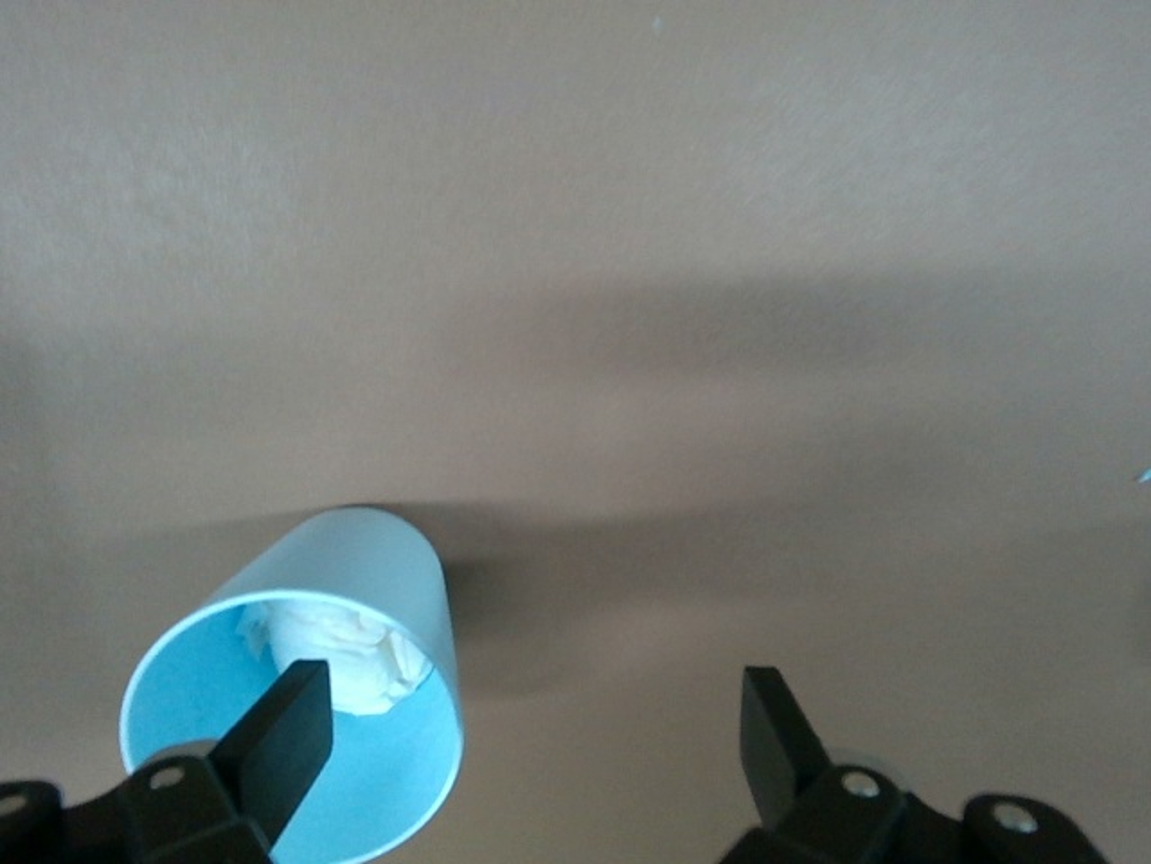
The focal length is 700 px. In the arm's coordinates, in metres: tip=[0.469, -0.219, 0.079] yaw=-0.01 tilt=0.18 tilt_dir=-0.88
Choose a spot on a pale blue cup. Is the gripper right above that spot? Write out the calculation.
Pale blue cup: at (362, 558)
Going straight down, the gripper lands at: (524, 564)
Offset right in the picture ≈ -0.044 m
Offset up in the picture ≈ 0.027 m
Picture right, in the arm's axes = (cos(yaw), sin(yaw)) = (cos(-0.01), sin(-0.01)) = (1.000, -0.010)
Picture up, in the arm's axes = (-sin(yaw), cos(yaw)) = (0.010, 1.000)
Move = offset right × picture right + offset up × picture up = -0.044 × (1.000, -0.010) + 0.027 × (0.010, 1.000) = (-0.044, 0.027) m
Target = tip + move = (0.469, -0.219) + (-0.044, 0.027) = (0.425, -0.192) m
Length of the move = √((-0.044)² + 0.027²) = 0.052 m
Lined up (within 0.02 m)? 0.052 ≥ 0.02, so no
